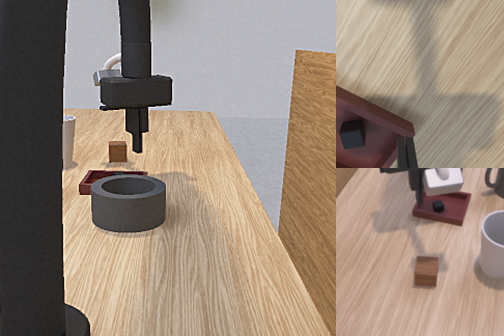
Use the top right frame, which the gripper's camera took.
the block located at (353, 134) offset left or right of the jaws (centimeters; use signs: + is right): -4.2
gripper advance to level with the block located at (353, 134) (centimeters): 2.9
